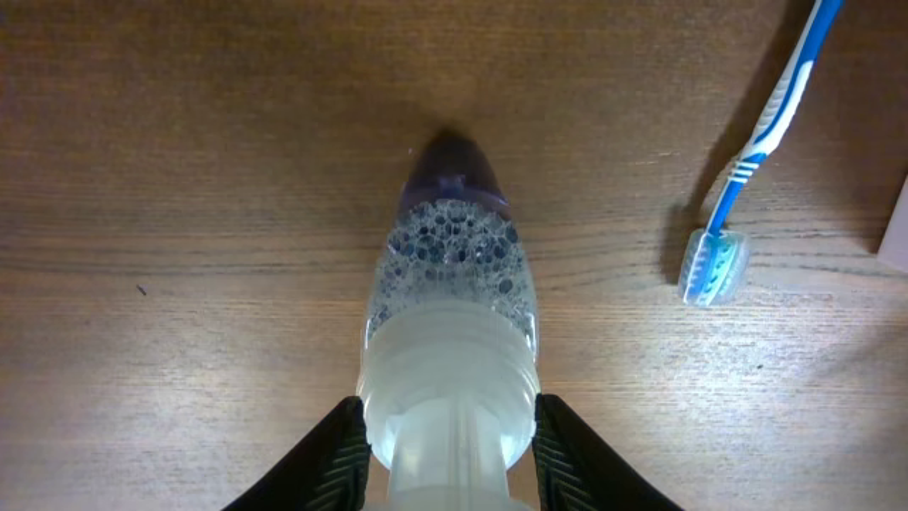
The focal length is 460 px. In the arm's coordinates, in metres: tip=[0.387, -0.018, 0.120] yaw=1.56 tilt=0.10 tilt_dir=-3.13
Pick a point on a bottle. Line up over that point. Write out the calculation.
Bottle: pixel (449, 381)
Going straight down, the gripper lands at: (451, 420)
Error right in the picture ≈ -0.001 m
Error up in the picture ≈ 0.009 m
Picture right, in the arm's axes = (cos(yaw), sin(yaw)) = (cos(1.56), sin(1.56)) = (0.011, 1.000)
Picture up, in the arm's axes = (-sin(yaw), cos(yaw)) = (-1.000, 0.011)
Move = error right × picture right + error up × picture up = -0.001 × (0.011, 1.000) + 0.009 × (-1.000, 0.011) = (-0.009, -0.001) m
New position = tip + move = (0.387, -0.018) + (-0.009, -0.001) = (0.378, -0.019) m
Length of the move = √((-0.009)² + (-0.001)²) = 0.009 m
Lined up before moving (within 0.02 m)? 0.009 < 0.02, so yes
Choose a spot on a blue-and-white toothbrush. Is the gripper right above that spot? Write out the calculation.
Blue-and-white toothbrush: pixel (717, 256)
Going straight down, the gripper lands at: (451, 420)
Error right in the picture ≈ 0.117 m
Error up in the picture ≈ -0.005 m, ignoring height (the point only appears above the landing spot because of the viewpoint)
Picture right, in the arm's axes = (cos(yaw), sin(yaw)) = (cos(1.56), sin(1.56)) = (0.011, 1.000)
Picture up, in the arm's axes = (-sin(yaw), cos(yaw)) = (-1.000, 0.011)
Move = error right × picture right + error up × picture up = 0.117 × (0.011, 1.000) + (-0.005) × (-1.000, 0.011) = (0.006, 0.117) m
New position = tip + move = (0.387, -0.018) + (0.006, 0.117) = (0.393, 0.099) m
Length of the move = √(0.006² + 0.117²) = 0.117 m
Lined up (within 0.02 m)? 0.117 ≥ 0.02, so no
